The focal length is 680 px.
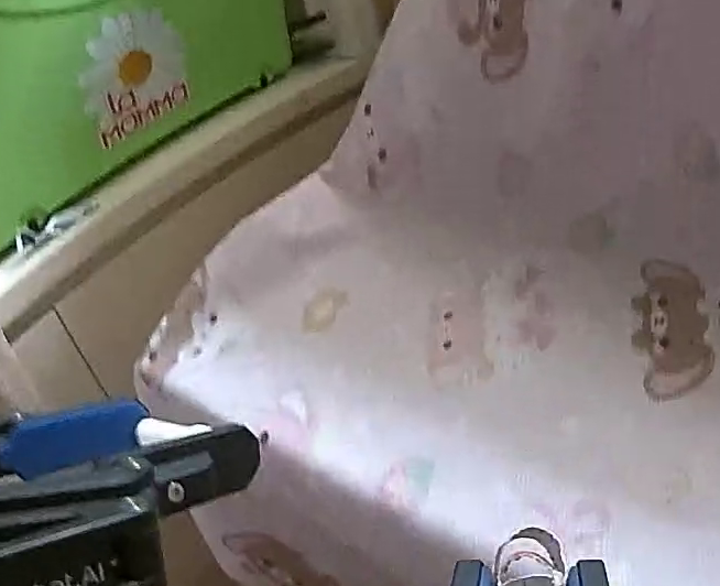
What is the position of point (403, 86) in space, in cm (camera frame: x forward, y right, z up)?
(38.8, 2.1, 12.2)

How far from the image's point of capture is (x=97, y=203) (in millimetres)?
558

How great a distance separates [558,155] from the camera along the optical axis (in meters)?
0.358

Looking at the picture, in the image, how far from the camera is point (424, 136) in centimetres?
39.6

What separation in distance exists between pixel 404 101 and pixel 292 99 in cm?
28.9

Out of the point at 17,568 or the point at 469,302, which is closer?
the point at 17,568

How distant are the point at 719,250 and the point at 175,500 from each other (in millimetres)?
276

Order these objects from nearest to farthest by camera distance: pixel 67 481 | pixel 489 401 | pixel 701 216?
1. pixel 67 481
2. pixel 489 401
3. pixel 701 216

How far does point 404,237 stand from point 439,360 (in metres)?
0.112

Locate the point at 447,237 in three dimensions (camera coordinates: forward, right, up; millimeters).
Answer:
(378, 48, 31)

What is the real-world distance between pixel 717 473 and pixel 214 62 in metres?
0.589

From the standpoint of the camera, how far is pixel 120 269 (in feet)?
1.839

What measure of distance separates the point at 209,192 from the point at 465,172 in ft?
0.975

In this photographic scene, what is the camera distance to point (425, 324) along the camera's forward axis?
32.1 cm

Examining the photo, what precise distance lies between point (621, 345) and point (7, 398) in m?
0.450

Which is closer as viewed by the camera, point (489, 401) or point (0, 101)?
point (489, 401)

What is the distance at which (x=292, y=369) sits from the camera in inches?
12.66

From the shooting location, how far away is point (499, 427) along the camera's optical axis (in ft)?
0.830

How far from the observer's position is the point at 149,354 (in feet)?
1.206

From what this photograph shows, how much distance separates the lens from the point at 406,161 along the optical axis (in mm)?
403

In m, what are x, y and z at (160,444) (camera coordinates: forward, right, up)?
(0.170, -0.054, -0.037)

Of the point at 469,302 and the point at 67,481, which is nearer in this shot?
the point at 67,481

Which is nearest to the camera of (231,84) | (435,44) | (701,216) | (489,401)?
(489,401)
